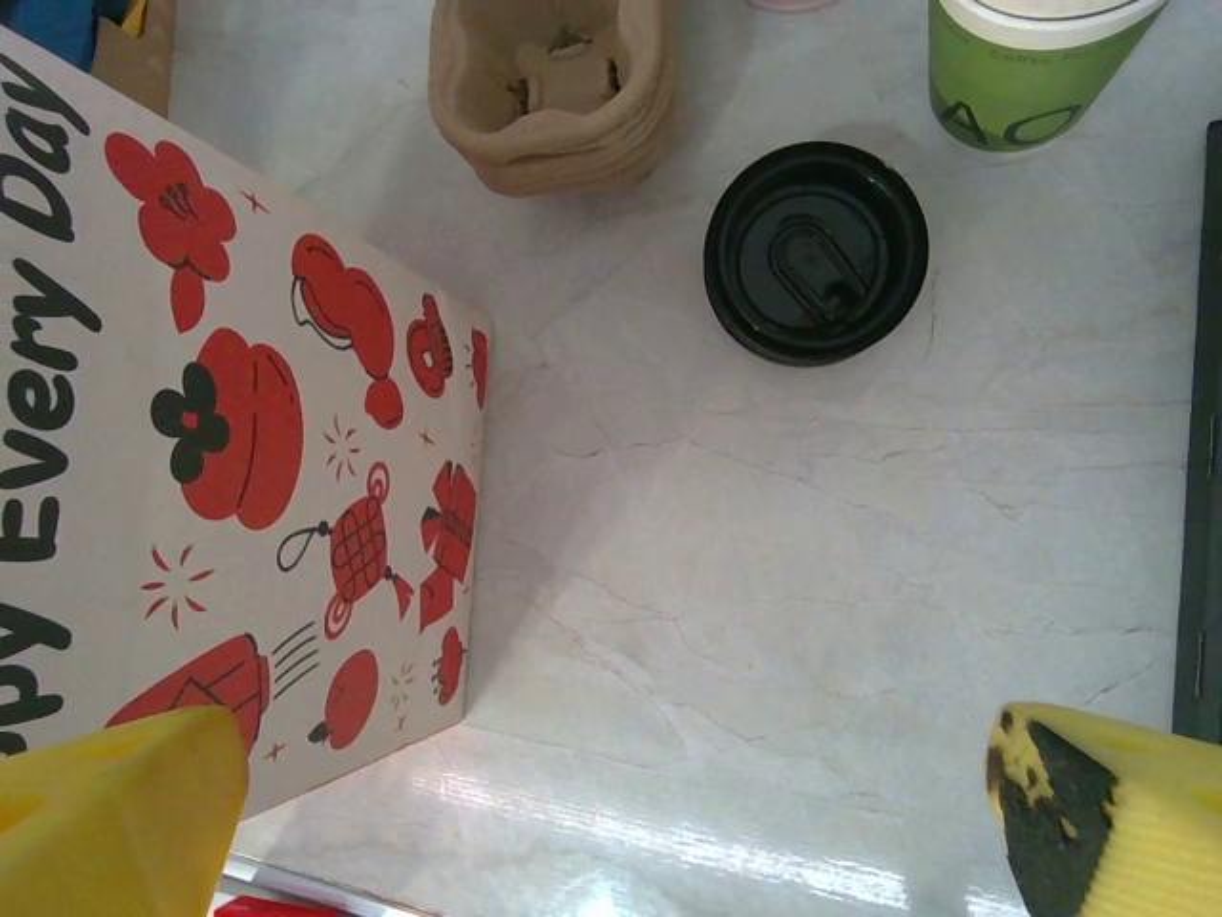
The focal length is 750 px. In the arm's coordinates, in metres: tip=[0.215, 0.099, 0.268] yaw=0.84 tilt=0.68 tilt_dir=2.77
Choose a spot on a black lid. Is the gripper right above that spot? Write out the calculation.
Black lid: at (816, 243)
Where the gripper would land: (774, 631)
Error right in the picture ~ 0.030 m
Error up in the picture ~ 0.166 m
Picture right, in the arm's axes = (cos(yaw), sin(yaw)) = (cos(0.84), sin(0.84)) = (0.667, 0.745)
Picture up, in the arm's axes = (-sin(yaw), cos(yaw)) = (-0.745, 0.667)
Move = error right * picture right + error up * picture up = 0.030 * (0.667, 0.745) + 0.166 * (-0.745, 0.667) = (-0.104, 0.133) m
New position = tip + move = (0.215, 0.099) + (-0.104, 0.133) = (0.111, 0.232) m
Distance to move = sqrt((-0.104)**2 + 0.133**2) = 0.169 m
Lined up (within 0.02 m)? 0.169 >= 0.02, so no
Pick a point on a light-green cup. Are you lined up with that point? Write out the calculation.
Light-green cup: at (1016, 81)
Where the gripper would land: (774, 631)
Error right in the picture ~ 0.101 m
Error up in the picture ~ 0.196 m
Picture right, in the arm's axes = (cos(yaw), sin(yaw)) = (cos(0.84), sin(0.84)) = (0.667, 0.745)
Picture up, in the arm's axes = (-sin(yaw), cos(yaw)) = (-0.745, 0.667)
Move = error right * picture right + error up * picture up = 0.101 * (0.667, 0.745) + 0.196 * (-0.745, 0.667) = (-0.079, 0.206) m
New position = tip + move = (0.215, 0.099) + (-0.079, 0.206) = (0.136, 0.305) m
Distance to move = sqrt((-0.079)**2 + 0.206**2) = 0.221 m
Lined up (within 0.02 m)? 0.221 >= 0.02, so no
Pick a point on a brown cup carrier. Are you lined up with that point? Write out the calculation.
Brown cup carrier: at (548, 90)
Where the gripper would land: (774, 631)
Error right in the picture ~ -0.089 m
Error up in the picture ~ 0.257 m
Picture right, in the arm's axes = (cos(yaw), sin(yaw)) = (cos(0.84), sin(0.84)) = (0.667, 0.745)
Picture up, in the arm's axes = (-sin(yaw), cos(yaw)) = (-0.745, 0.667)
Move = error right * picture right + error up * picture up = -0.089 * (0.667, 0.745) + 0.257 * (-0.745, 0.667) = (-0.251, 0.105) m
New position = tip + move = (0.215, 0.099) + (-0.251, 0.105) = (-0.036, 0.204) m
Distance to move = sqrt((-0.251)**2 + 0.105**2) = 0.272 m
Lined up (within 0.02 m)? 0.272 >= 0.02, so no
